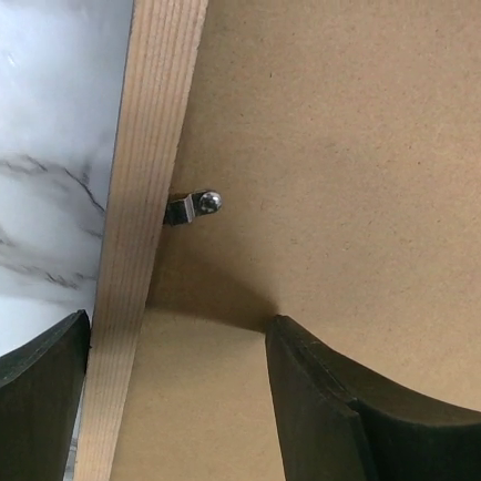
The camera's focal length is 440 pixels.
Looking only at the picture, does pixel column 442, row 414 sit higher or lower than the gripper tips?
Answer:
In the picture, pixel column 442, row 414 appears lower than the gripper tips.
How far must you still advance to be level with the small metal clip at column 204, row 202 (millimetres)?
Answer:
16 mm or so.
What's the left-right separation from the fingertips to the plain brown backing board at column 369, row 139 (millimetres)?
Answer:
Approximately 55 mm right.
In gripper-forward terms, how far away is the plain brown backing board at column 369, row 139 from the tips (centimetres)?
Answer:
2.8 cm along the approach axis.
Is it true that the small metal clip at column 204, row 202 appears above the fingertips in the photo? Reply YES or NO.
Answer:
YES.
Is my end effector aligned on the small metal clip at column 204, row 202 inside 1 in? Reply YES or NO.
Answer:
NO
